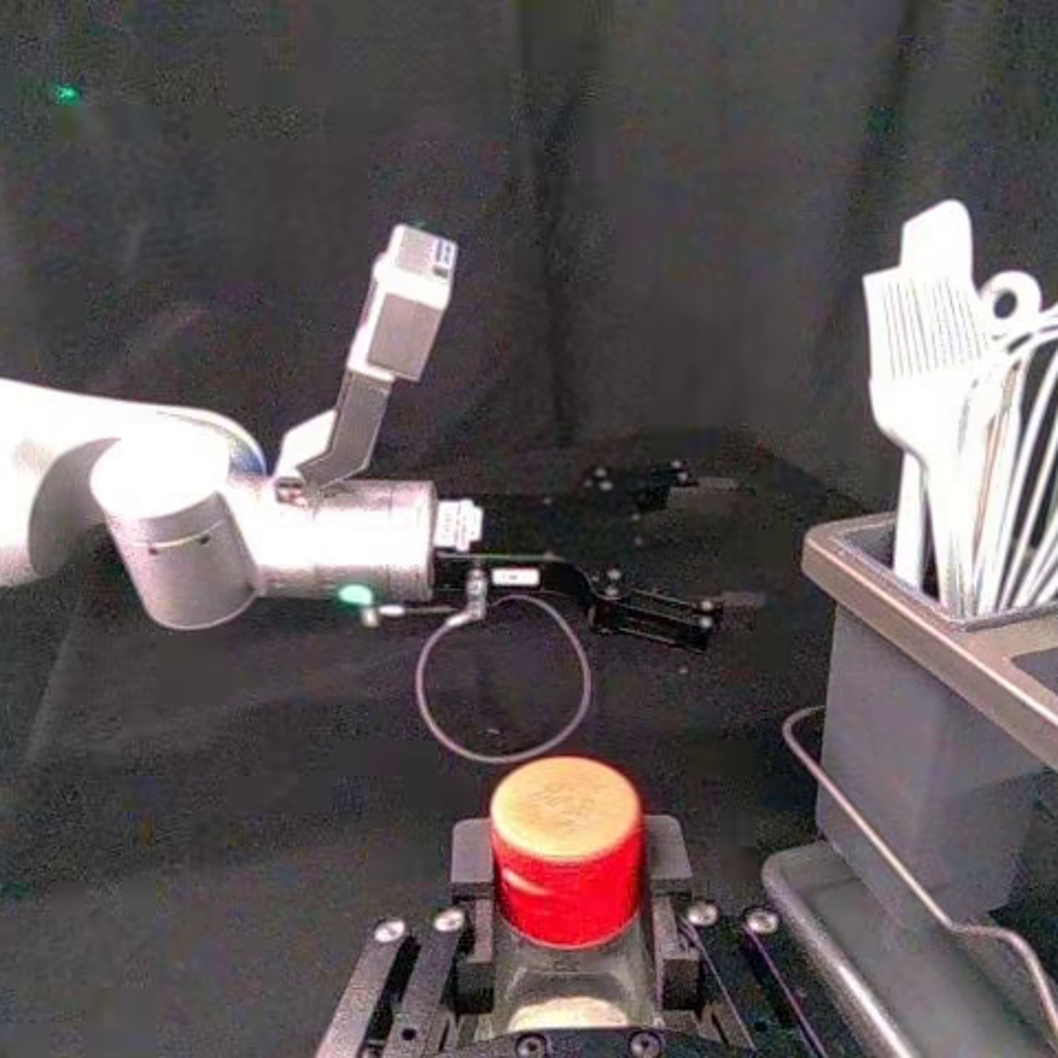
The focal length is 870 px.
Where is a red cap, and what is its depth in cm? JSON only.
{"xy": [565, 814], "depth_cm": 16.0}
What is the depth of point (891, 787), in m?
0.28
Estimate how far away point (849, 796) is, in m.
0.30
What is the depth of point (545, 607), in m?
0.56
